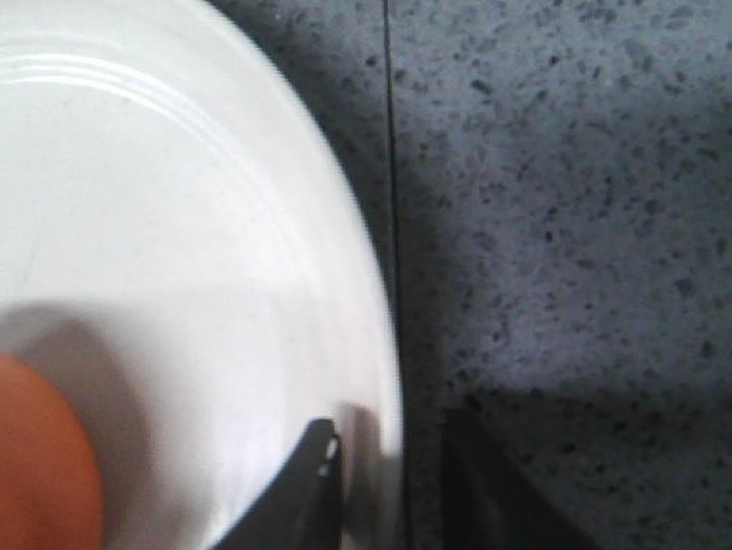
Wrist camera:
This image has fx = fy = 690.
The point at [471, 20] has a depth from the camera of 0.141m.
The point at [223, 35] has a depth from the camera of 0.122m.
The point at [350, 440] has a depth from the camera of 0.114m.
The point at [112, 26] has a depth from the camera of 0.143m.
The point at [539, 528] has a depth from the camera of 0.078m.
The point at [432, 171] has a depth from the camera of 0.138m.
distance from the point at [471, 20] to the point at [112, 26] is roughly 0.073m
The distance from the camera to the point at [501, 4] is 0.140m.
